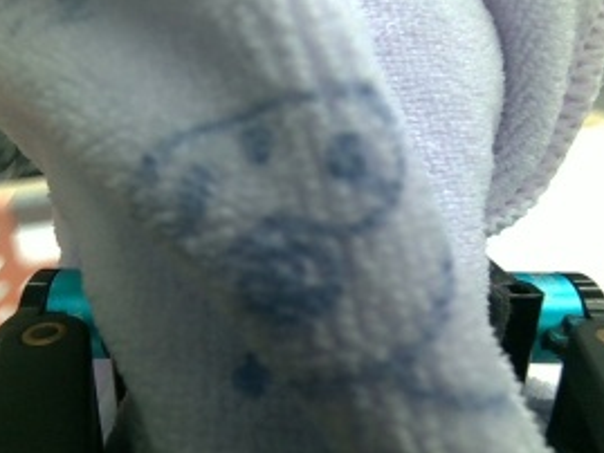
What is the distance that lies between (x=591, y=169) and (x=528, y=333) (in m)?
0.538

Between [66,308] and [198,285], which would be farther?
[66,308]

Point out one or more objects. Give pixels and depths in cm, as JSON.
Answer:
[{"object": "towel", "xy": [281, 180], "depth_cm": 4.8}]

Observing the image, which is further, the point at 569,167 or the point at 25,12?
the point at 569,167

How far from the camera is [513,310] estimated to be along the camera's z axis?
0.086 metres

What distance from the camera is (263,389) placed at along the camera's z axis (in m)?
0.055

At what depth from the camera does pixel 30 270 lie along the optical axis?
230 mm

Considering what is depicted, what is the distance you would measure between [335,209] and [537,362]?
2.39 inches

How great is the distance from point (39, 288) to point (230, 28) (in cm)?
5.8

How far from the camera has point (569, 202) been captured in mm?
475

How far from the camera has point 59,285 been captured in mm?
79

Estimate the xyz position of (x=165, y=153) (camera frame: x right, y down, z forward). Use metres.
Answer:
(-0.014, -0.007, 0.048)

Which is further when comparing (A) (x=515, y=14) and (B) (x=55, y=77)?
(A) (x=515, y=14)

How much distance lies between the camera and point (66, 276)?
81 mm

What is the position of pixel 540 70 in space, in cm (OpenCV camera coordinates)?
(3.6, -2.4, 7.8)

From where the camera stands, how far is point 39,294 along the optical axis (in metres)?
0.077

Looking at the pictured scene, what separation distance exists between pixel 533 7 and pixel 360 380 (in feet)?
0.194

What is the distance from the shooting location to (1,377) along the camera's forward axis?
5.7 centimetres
